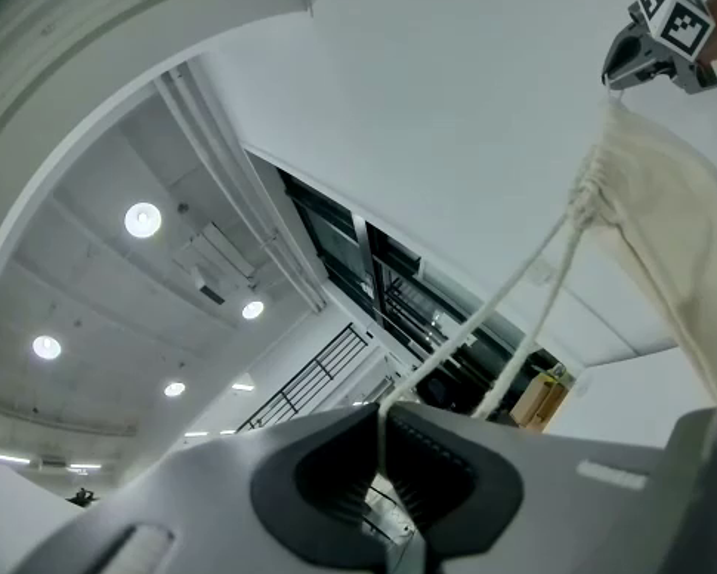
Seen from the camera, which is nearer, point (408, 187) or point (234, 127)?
point (408, 187)

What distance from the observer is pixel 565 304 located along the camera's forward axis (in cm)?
67.0

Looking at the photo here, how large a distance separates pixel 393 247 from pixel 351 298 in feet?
12.129

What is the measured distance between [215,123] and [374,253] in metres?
2.997

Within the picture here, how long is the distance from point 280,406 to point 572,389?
24.127 feet

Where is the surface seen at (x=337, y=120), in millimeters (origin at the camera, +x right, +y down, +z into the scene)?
(-128, -915, 1082)

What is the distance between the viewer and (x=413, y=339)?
3825mm

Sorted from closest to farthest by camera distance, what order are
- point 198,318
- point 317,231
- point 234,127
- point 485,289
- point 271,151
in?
point 485,289 < point 271,151 < point 234,127 < point 317,231 < point 198,318

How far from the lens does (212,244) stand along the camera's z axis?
13.743ft

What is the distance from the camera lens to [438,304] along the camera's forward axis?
2173 mm

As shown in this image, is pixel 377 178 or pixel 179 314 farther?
pixel 179 314

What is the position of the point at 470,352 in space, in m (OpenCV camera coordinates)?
(1.342, 0.794, 2.435)

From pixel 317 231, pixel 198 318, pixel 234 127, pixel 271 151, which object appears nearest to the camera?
pixel 271 151

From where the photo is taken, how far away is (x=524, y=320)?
908 mm

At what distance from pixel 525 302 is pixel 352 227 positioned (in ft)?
7.434

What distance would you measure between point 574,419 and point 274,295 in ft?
22.780

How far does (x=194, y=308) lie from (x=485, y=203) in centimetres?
657.8

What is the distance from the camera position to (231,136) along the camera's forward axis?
2761 millimetres

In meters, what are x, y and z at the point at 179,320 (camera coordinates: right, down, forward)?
(-4.684, 0.833, 5.066)

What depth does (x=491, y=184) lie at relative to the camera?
0.680 meters

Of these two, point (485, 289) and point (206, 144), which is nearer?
point (485, 289)

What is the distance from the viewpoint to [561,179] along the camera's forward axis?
18.22 inches

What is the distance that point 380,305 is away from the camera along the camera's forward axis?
12.501ft
